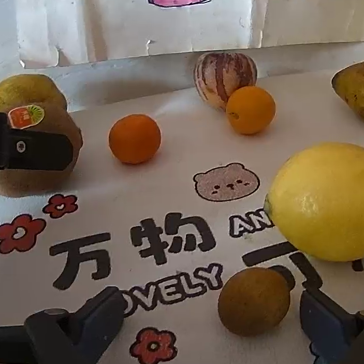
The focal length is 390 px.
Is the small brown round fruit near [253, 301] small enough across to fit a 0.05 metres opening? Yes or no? yes
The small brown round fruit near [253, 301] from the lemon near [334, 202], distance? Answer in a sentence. I get 0.052 metres.
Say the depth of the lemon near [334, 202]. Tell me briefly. Around 0.156 metres.
